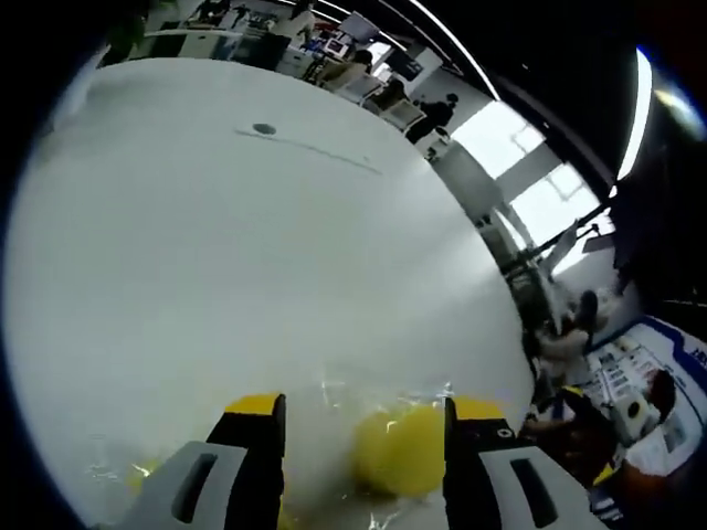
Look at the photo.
Please tell me the depth of the surface at <346, 159> as seen from the camera. In metres, please.
0.356 m.
Estimate how far from the lens the surface at <316, 126> is. In metres, please.
0.365 m.
Tell me how far into the scene the surface at <275, 282> sits, measured from the camera. In metres, please.
0.172 m.
I'd like to know how much farther the surface at <557, 248> is than the surface at <404, 375> from where the camera is. In metres, please.
0.398 m.
Estimate the distance that separates the surface at <407, 127> and the surface at <316, 126>. In metres, please.
2.662 m.
